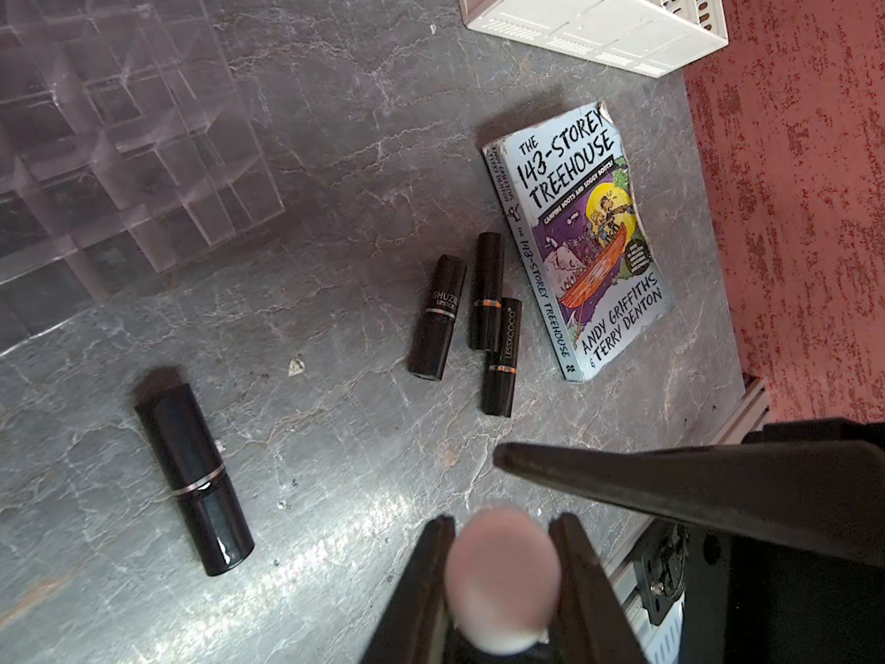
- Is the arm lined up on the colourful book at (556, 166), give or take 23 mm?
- No.
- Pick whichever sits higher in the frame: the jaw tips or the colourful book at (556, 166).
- The colourful book at (556, 166) is higher in the frame.
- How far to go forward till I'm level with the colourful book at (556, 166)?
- It's 31.8 cm.
